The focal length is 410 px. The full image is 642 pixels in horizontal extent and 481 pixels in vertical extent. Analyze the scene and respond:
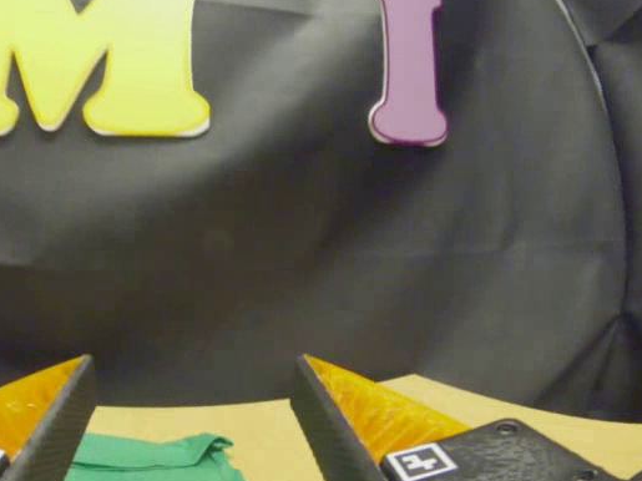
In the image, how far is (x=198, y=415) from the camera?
39.4 centimetres

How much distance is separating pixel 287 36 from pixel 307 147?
0.547 ft

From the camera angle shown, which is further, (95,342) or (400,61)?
(400,61)

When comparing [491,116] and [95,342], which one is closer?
[95,342]

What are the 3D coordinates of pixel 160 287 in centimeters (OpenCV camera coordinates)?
(-16.6, 5.9, 39.4)

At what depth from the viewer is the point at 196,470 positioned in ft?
0.92

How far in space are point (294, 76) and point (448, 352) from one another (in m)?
0.46

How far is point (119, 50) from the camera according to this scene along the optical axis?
36.7cm

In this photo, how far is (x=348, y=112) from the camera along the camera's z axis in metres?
0.47

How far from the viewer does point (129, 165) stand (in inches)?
14.66

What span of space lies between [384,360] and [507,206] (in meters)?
0.29

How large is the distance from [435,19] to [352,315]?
50.4 cm

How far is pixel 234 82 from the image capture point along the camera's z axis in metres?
0.42

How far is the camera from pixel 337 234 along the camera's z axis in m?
0.48

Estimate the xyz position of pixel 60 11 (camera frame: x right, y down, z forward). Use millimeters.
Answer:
(-306, -326, 339)

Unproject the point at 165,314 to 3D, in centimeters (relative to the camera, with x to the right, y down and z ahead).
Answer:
(-16.2, 9.4, 39.9)

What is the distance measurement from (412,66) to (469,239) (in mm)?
277

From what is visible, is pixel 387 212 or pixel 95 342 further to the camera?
pixel 387 212

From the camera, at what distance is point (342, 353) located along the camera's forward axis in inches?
19.73

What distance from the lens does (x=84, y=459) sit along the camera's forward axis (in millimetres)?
253

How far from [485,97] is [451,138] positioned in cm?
10.4
